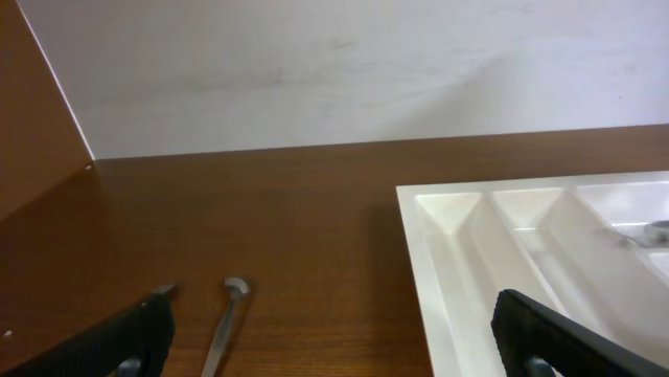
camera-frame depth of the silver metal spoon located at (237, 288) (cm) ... 33.3
